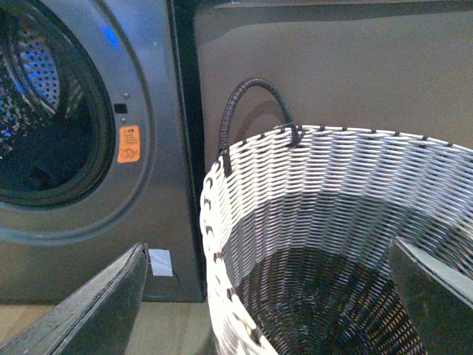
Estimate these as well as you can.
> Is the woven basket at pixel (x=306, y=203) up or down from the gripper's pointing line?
Down
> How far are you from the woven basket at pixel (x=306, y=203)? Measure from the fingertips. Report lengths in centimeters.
32.6 centimetres
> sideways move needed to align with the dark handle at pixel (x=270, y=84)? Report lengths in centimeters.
Right: 2.6 centimetres
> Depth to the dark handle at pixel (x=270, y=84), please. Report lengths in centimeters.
30.8 centimetres
